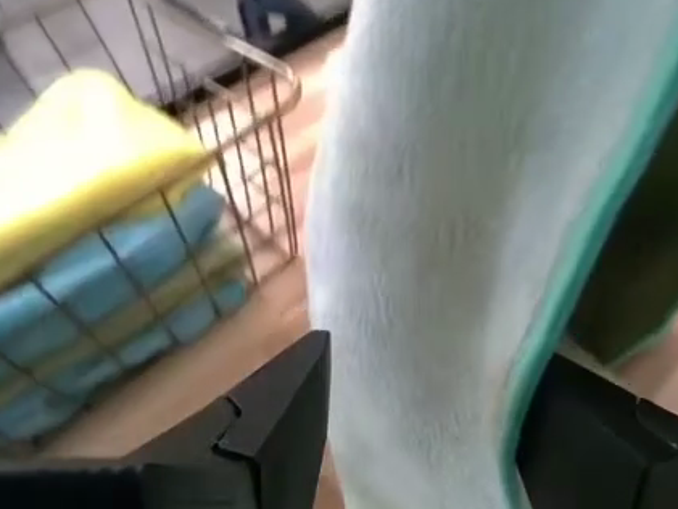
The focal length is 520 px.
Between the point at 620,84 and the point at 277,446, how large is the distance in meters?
0.062

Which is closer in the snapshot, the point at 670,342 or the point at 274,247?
the point at 670,342

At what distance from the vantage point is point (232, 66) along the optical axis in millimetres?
484

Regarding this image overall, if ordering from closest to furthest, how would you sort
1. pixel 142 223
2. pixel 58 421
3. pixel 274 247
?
pixel 142 223 → pixel 58 421 → pixel 274 247

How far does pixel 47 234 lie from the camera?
0.222 m

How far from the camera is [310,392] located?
0.270 ft

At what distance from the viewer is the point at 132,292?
24.5 centimetres

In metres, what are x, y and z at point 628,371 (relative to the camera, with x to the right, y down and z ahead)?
(0.147, 0.059, 0.253)

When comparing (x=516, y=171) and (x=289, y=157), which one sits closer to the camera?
(x=516, y=171)

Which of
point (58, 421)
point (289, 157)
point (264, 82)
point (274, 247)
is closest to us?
point (58, 421)

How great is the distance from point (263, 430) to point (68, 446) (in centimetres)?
25.6

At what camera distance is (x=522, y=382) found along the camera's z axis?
85 millimetres

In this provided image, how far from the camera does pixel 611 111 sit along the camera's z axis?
0.063m

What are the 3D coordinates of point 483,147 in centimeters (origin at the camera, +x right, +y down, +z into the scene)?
(2.3, -1.7, 8.0)

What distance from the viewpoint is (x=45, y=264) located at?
221 millimetres

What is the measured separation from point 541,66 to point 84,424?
0.946 ft

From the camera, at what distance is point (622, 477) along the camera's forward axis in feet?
0.197

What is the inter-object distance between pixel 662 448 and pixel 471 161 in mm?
48

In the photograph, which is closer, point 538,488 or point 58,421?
point 538,488

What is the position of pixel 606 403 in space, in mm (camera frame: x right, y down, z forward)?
(37, 21, 70)

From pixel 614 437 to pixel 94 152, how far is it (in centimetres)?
26.3

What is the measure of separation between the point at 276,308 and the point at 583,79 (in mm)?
263

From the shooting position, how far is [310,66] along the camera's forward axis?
0.487 meters
